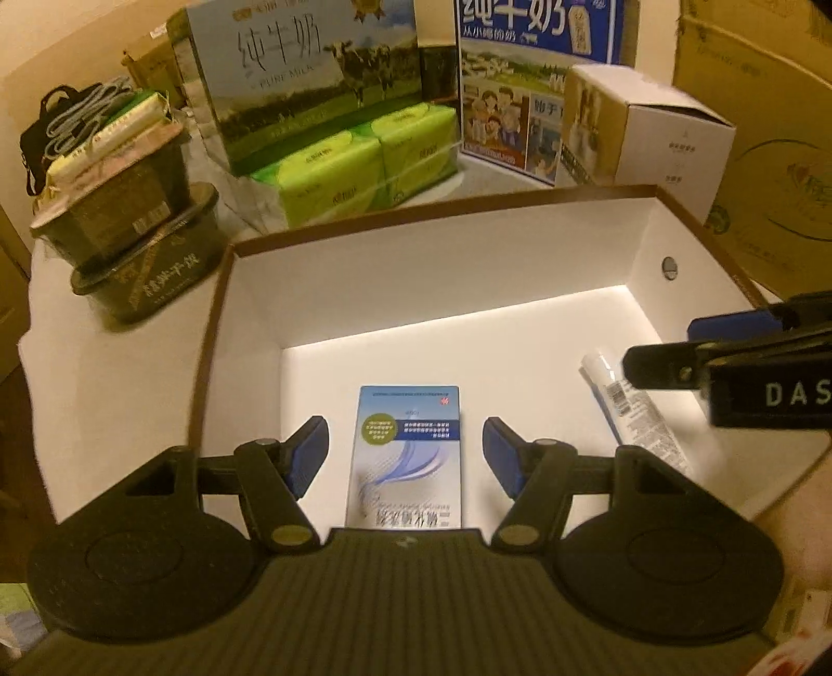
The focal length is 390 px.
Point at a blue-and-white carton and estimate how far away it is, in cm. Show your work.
Pixel: (408, 447)
Opposite edges: (352, 457), (461, 457)
Span in pixels = 461 − 352 = 109 px
Physical span ≈ 6.4 cm
Distance = focal length × physical span ÷ span in pixels = 390 × 6.4 ÷ 109 = 22.9 cm
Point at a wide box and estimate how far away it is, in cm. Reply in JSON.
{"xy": [442, 213], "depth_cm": 25.7}
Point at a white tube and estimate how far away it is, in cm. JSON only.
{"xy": [635, 416], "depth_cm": 24.1}
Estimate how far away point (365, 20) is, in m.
0.338
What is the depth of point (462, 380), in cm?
29.8
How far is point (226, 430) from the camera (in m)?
0.188
